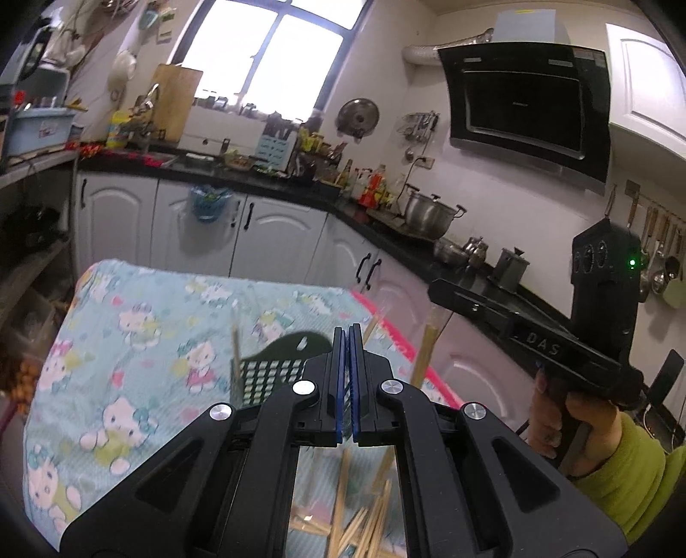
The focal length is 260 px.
depth reading for the point at <255, 235>:
116.2cm
farther one between the point at <125, 332> and the point at <239, 193>:
the point at <239, 193>
more distant: the point at <503, 254> or the point at <246, 361>:
the point at <503, 254>
farther item, the point at <557, 290> vs the point at <263, 251>:
the point at <263, 251>
dist the point at <503, 254> to the point at <263, 251>:
106.2cm
